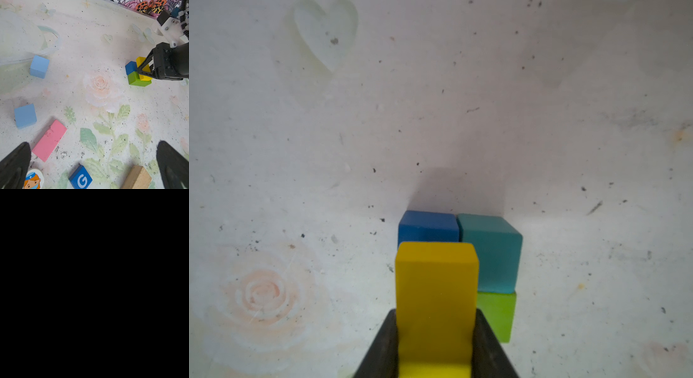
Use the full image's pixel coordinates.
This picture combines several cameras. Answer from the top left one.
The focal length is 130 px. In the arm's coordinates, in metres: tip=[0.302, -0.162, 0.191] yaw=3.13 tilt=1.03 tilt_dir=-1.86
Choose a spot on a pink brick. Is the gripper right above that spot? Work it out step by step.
Pink brick: pixel (49, 140)
Where the gripper would land: (52, 152)
Offset right in the picture: about -0.010 m
Offset up in the picture: about 0.017 m
Picture right, in the arm's axes = (cos(yaw), sin(yaw)) = (cos(3.13), sin(3.13)) = (-1.000, 0.012)
Picture up, in the arm's axes = (-sin(yaw), cos(yaw)) = (-0.012, -1.000)
Move = offset right * picture right + offset up * picture up = -0.010 * (-1.000, 0.012) + 0.017 * (-0.012, -1.000) = (0.010, -0.017) m
New position = tip + move = (0.302, -0.162) + (0.010, -0.017) = (0.312, -0.179) m
Length of the move = sqrt(0.010^2 + (-0.017)^2) = 0.01972 m
Lined up (within 0.02 m)? 0.01972 < 0.02, so yes
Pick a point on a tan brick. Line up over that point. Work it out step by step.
Tan brick: pixel (135, 180)
Where the gripper would land: (52, 152)
Offset right in the picture: about 0.160 m
Offset up in the picture: about -0.047 m
Picture right, in the arm's axes = (cos(yaw), sin(yaw)) = (cos(3.13), sin(3.13)) = (-1.000, 0.012)
Picture up, in the arm's axes = (-sin(yaw), cos(yaw)) = (-0.012, -1.000)
Move = offset right * picture right + offset up * picture up = 0.160 * (-1.000, 0.012) + (-0.047) * (-0.012, -1.000) = (-0.159, 0.049) m
New position = tip + move = (0.302, -0.162) + (-0.159, 0.049) = (0.143, -0.113) m
Length of the move = sqrt((-0.159)^2 + 0.049^2) = 0.166 m
Lined up already (within 0.02 m)? 0.166 >= 0.02, so no
